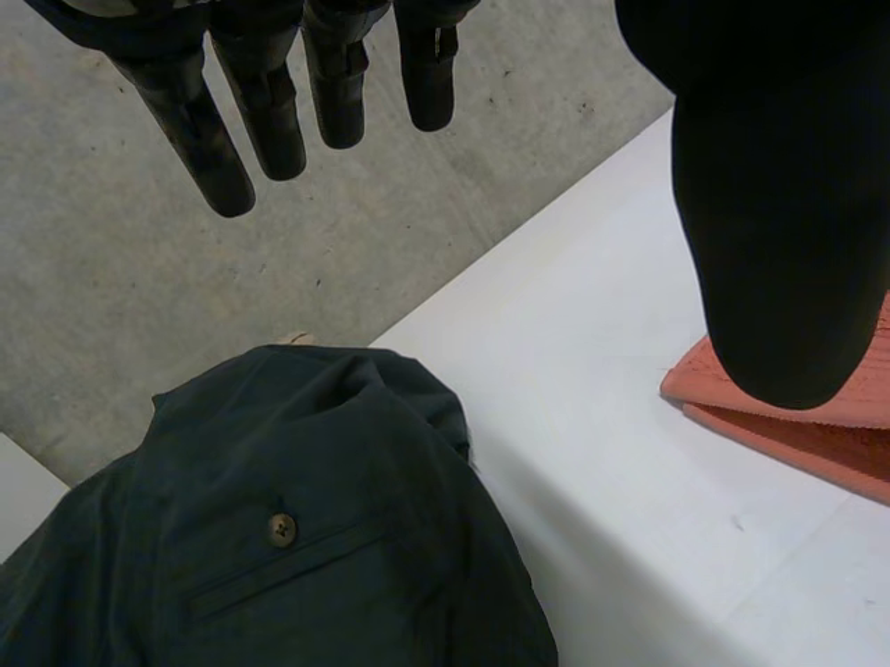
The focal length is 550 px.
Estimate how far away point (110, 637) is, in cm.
25.2
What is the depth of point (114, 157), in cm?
55.9
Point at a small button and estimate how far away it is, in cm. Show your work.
Location: (282, 527)
Opposite edges: (282, 513), (282, 548)
Size in the image = 548 − 513 = 35 px
Real size ≈ 1.6 cm
Depth = focal length × real size / size in the image = 550 × 1.6 / 35 = 25.1 cm
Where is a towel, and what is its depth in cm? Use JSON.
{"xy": [836, 441], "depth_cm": 22.2}
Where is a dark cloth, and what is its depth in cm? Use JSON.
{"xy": [156, 566], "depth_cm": 26.7}
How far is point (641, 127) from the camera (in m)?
0.760
